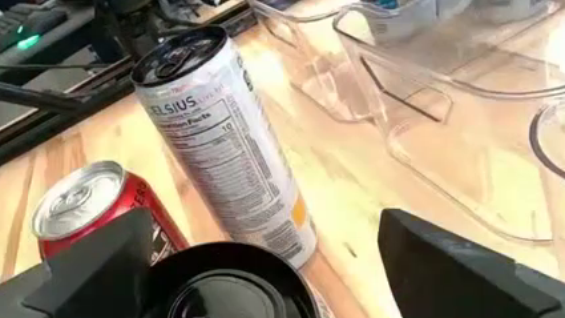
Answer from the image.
How wide is the silver can at x=197, y=96 where the fingers would close on it? (Unit: inches)
2

The silver can at x=197, y=96 — real length? (Unit: inches)
6

